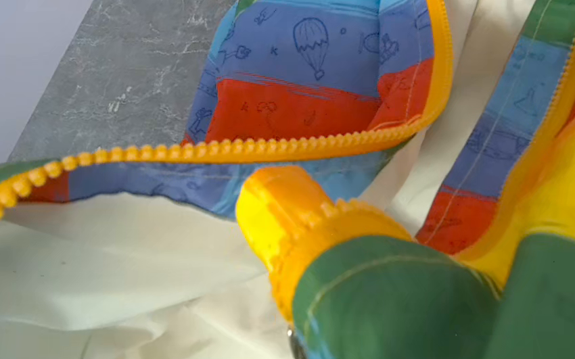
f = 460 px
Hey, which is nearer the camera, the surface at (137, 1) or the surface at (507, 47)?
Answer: surface at (507, 47)
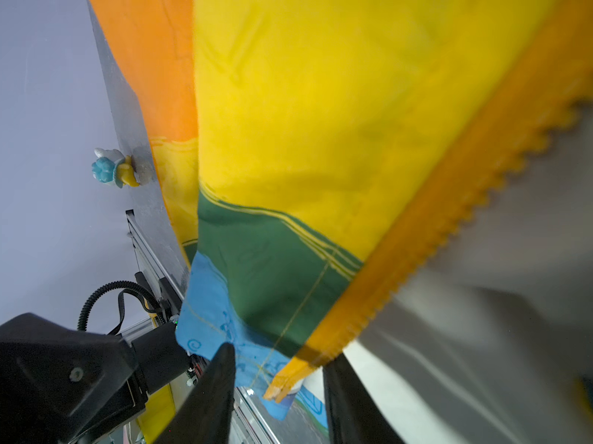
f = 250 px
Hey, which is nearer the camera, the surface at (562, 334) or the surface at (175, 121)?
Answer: surface at (562, 334)
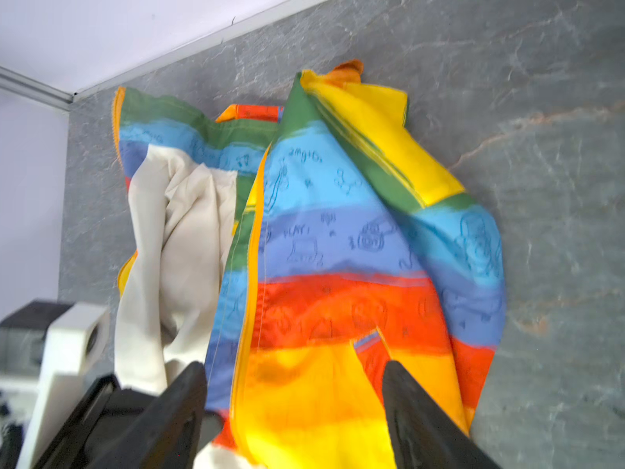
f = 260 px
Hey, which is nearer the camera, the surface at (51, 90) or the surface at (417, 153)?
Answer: surface at (417, 153)
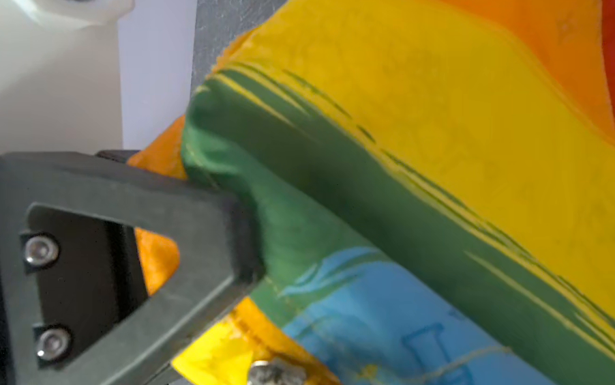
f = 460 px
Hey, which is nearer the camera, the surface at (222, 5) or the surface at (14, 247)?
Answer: surface at (14, 247)
